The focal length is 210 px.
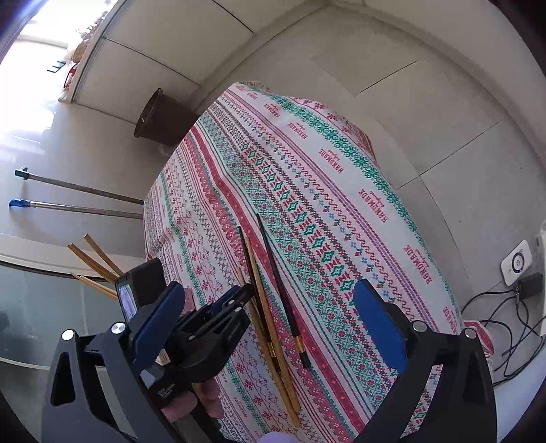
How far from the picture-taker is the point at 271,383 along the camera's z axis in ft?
0.704

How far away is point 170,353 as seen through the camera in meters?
0.120

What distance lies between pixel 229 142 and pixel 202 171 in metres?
0.076

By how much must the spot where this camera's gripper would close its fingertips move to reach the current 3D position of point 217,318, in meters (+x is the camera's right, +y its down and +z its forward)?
(-0.045, 0.042, 0.032)

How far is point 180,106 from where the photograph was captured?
812mm

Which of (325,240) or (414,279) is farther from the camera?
(325,240)

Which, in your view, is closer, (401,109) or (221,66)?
(401,109)

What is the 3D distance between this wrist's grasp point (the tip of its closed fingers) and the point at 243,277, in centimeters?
14.9

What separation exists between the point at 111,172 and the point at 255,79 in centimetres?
75.5

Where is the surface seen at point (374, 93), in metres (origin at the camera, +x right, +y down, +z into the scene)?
(0.290, -0.363, 0.442)

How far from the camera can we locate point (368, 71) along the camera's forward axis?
45.5cm

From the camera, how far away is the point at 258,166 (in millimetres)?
287

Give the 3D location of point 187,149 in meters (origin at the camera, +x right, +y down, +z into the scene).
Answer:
(-0.181, -0.168, 0.421)

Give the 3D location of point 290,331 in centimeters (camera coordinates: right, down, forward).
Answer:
(2.4, 12.0, 21.7)

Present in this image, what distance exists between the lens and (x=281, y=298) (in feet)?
0.747

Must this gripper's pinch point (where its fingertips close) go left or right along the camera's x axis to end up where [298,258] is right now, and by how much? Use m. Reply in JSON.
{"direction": "right", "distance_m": 0.031}

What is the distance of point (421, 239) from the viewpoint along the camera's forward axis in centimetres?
16.0

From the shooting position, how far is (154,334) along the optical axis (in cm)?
7.6

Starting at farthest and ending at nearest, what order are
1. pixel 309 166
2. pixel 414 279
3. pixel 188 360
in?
pixel 309 166
pixel 414 279
pixel 188 360

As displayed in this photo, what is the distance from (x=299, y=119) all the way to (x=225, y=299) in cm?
25.1

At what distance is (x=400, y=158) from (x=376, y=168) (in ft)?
0.949

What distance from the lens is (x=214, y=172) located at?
0.331 meters

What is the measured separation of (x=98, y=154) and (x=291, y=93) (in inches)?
34.21

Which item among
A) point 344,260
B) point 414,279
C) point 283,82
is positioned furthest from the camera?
point 283,82

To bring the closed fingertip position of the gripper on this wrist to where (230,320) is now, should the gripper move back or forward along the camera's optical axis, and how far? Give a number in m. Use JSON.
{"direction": "forward", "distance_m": 0.026}

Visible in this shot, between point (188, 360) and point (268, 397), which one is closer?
point (188, 360)

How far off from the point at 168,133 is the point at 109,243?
553 mm
